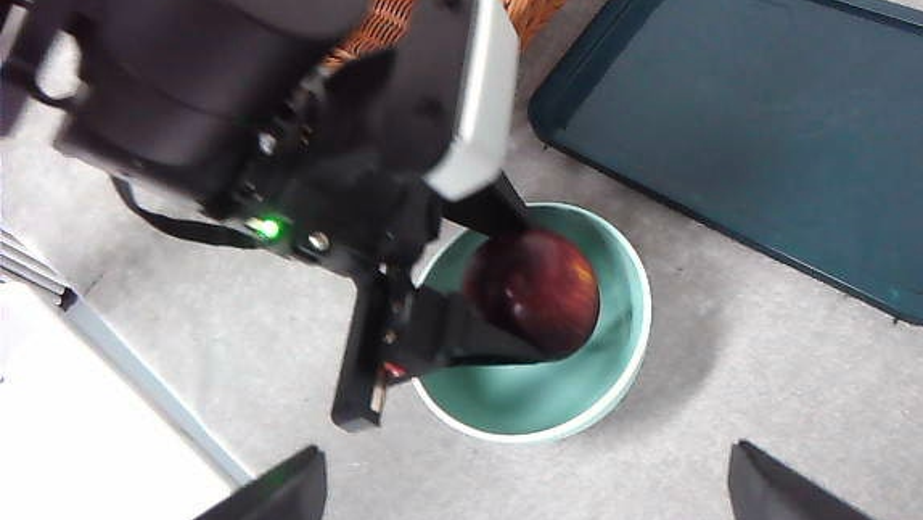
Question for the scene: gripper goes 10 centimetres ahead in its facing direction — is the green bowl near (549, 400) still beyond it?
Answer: yes
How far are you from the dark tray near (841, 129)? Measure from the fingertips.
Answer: 13 inches
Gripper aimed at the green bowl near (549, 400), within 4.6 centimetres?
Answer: no
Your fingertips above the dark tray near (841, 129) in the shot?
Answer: no
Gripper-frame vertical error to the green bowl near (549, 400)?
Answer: down 4 inches
